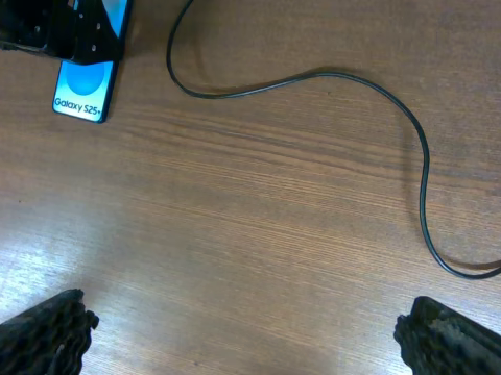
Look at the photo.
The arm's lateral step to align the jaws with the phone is 7.8 inches to the left.
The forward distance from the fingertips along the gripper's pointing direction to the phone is 13.2 inches.
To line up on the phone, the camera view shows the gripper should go up.
